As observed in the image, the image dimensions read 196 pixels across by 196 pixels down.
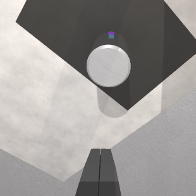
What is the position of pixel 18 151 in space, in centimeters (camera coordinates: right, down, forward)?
(-26.6, 18.3, 58.8)

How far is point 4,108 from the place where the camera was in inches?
19.61

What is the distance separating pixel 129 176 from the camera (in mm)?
1987

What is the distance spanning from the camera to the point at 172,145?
1671mm

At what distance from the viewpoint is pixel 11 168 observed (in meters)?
2.101

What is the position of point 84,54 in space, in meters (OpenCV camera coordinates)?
(-0.028, -0.095, 0.394)

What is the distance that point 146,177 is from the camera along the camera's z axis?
197.8 centimetres

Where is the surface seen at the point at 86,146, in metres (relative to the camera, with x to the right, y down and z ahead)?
(-0.036, 0.156, 0.547)

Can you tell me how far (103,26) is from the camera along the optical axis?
0.361 metres

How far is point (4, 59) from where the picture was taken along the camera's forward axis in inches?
16.55

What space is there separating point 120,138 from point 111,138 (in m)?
0.027

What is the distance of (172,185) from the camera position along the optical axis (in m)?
2.006

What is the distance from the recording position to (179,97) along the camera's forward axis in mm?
426
